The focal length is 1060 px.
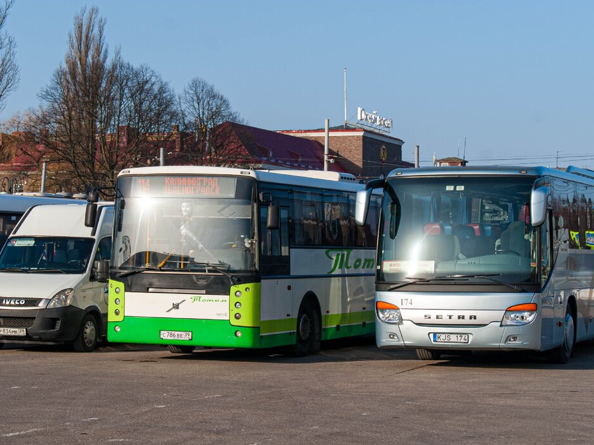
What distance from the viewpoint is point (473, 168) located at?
15.7 m

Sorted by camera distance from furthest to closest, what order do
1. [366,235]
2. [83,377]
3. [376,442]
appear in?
1. [366,235]
2. [83,377]
3. [376,442]

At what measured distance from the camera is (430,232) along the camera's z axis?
15383 millimetres

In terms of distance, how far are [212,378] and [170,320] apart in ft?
7.59

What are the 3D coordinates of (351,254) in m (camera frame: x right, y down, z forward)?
(1.05, 0.61, 20.11)

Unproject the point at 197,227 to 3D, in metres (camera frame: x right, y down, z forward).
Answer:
(-1.55, 0.08, 16.40)

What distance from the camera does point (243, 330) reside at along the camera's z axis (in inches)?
634

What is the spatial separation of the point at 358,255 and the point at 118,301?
5.44 meters

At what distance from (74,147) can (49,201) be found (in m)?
37.7

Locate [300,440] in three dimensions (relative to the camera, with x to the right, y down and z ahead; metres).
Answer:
(0.03, 1.93, 9.37)

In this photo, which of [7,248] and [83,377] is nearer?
[83,377]

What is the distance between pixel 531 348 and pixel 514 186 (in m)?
2.37

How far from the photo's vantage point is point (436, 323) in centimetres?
1512

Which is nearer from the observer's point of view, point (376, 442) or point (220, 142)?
point (376, 442)

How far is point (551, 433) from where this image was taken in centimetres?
983

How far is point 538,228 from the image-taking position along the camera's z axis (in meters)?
15.2

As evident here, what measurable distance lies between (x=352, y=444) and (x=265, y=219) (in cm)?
759

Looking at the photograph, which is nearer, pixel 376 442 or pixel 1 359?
pixel 376 442

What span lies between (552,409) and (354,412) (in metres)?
2.18

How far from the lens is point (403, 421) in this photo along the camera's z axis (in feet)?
34.6

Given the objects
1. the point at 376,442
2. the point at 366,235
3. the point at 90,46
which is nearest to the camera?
the point at 376,442

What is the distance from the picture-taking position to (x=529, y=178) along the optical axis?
50.8ft

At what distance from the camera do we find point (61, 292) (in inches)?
720
